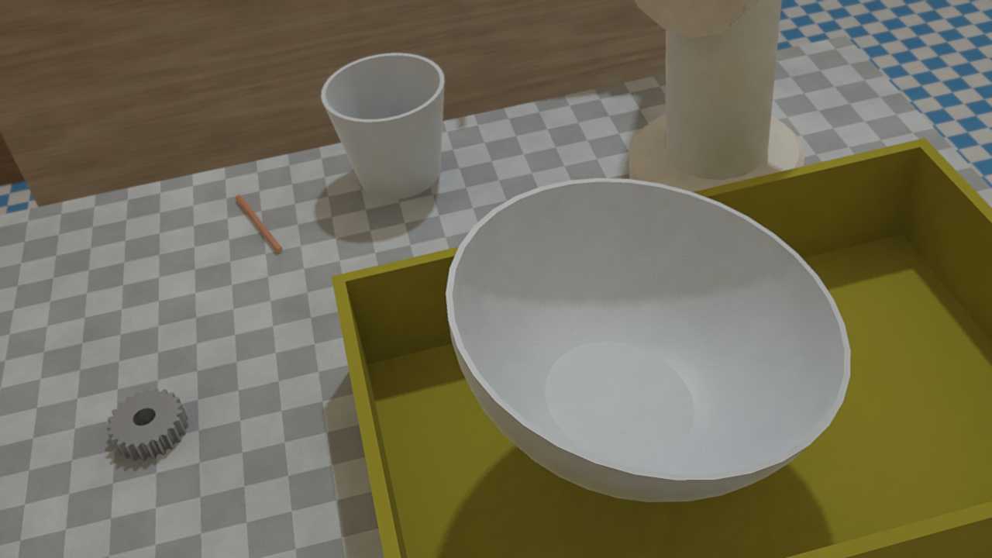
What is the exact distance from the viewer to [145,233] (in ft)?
2.64

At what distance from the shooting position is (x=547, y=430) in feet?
1.79

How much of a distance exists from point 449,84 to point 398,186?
1.199 ft

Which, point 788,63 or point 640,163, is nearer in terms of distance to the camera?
point 640,163

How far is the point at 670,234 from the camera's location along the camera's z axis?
600 mm

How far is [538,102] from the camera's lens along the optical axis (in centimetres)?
88.0

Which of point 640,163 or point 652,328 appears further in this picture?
point 640,163

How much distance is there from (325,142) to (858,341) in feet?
2.17

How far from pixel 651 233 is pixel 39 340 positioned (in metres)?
0.42

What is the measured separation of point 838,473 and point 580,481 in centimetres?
18.4

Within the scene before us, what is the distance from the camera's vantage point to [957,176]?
0.64 m

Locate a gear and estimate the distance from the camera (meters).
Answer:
[147,424], 0.645 meters

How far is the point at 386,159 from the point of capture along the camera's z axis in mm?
770

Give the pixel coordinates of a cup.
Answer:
(394, 142)

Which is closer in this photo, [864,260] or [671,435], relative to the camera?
[671,435]

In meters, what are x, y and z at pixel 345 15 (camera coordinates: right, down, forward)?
(-0.148, -0.259, 1.054)

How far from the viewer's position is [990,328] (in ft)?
2.09

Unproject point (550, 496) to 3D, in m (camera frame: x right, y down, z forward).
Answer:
(0.030, 0.120, 0.591)

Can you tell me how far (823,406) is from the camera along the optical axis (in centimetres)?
50.8
